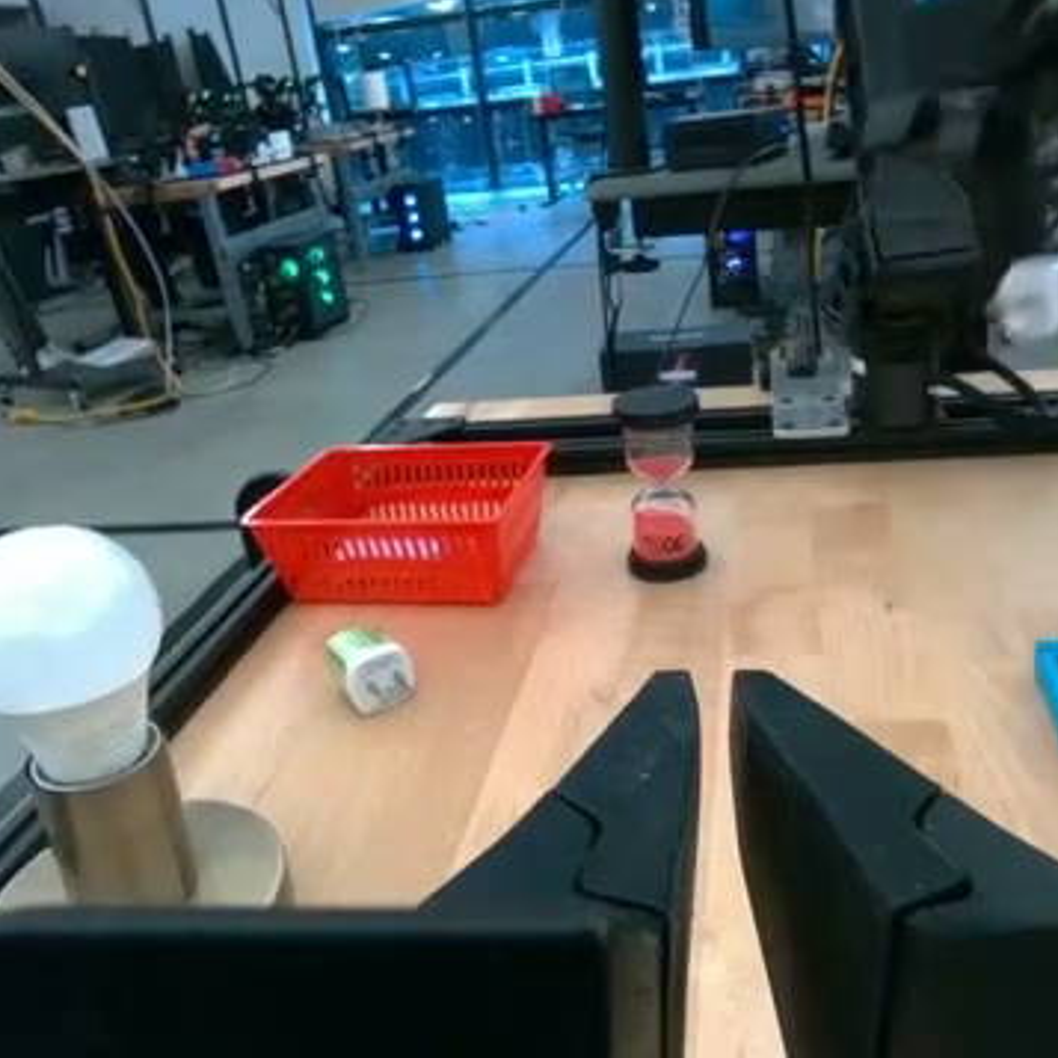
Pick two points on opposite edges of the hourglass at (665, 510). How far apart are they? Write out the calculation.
Real span ≈ 10.5 cm
Endpoints: (654, 386), (672, 578)
Apparent span = √((672 − 654)² + (578 − 386)²) = 193 px
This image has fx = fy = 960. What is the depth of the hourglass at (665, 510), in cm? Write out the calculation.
Depth = focal length × real span ÷ apparent span = 960 × 10.5 ÷ 193 = 52.2 cm
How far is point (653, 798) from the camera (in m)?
0.073
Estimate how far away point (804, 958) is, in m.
0.078
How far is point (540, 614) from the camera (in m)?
0.513
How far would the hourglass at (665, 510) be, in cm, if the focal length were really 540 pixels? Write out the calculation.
Depth = focal length × real span ÷ apparent span = 540 × 10.5 ÷ 193 = 29.4 cm
